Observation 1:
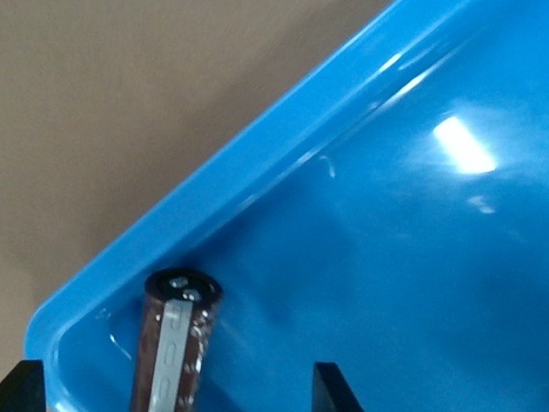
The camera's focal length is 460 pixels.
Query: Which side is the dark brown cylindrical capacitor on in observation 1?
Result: left
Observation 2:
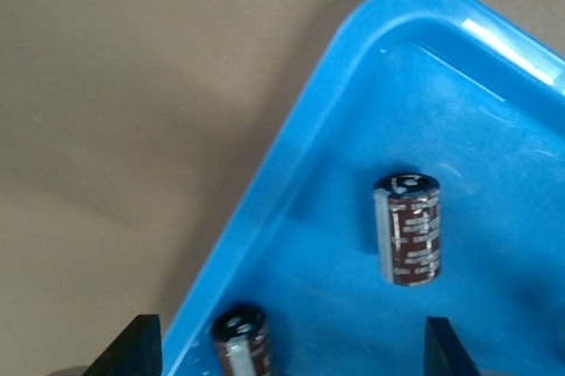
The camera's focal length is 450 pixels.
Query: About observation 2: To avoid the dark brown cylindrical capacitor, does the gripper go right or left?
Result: left
